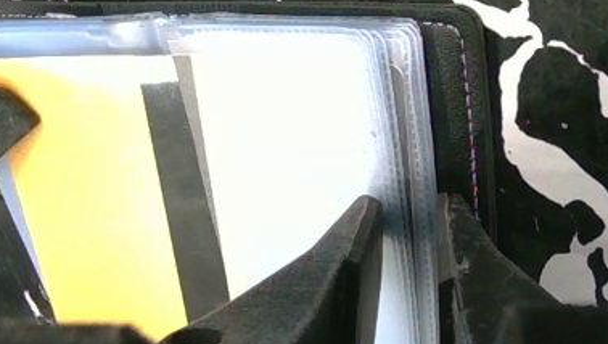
- What depth would a depth sensor at the camera report for the card near 87,201, in inches? Leave out the unit.
= 7.3
- Checking: how far is the holder near 308,122 from my camera right now, in inches? Leave out the unit.
= 6.0
- Judging from the image, how far is the card near 87,201 from the holder near 308,122, in inches? Leave out the unit.
= 2.6
- Guess how far the spot at pixel 180,278 is from the lens. Give it in inches. Leave out the unit.
= 7.5
- Between the spot at pixel 494,108 and the spot at pixel 547,40, what's the distance, in inches? Leave out the unit.
= 0.7
